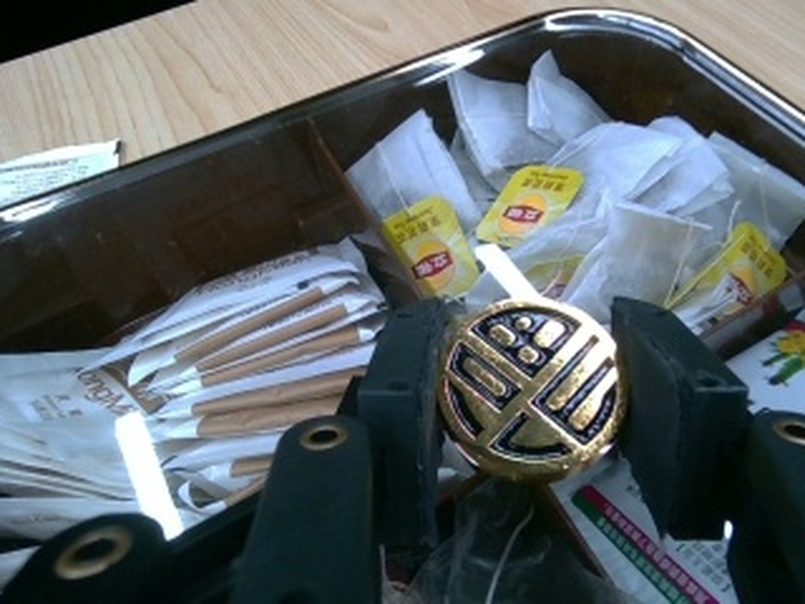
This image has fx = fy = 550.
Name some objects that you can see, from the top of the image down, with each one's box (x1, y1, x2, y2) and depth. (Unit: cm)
- white tea bag: [526, 50, 611, 146], 19.6 cm
- white tea bag: [448, 70, 558, 189], 18.8 cm
- white paper packet: [347, 111, 480, 232], 18.0 cm
- white tea bag: [634, 116, 732, 216], 16.5 cm
- white tea bag: [548, 121, 682, 224], 17.0 cm
- white tea bag: [564, 201, 707, 325], 15.5 cm

